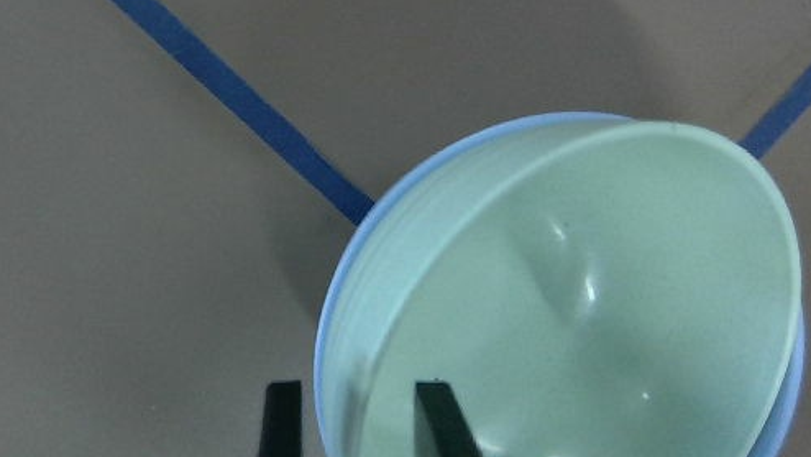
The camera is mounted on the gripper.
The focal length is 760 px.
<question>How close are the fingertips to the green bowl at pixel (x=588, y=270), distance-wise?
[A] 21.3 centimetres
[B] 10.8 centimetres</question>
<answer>B</answer>
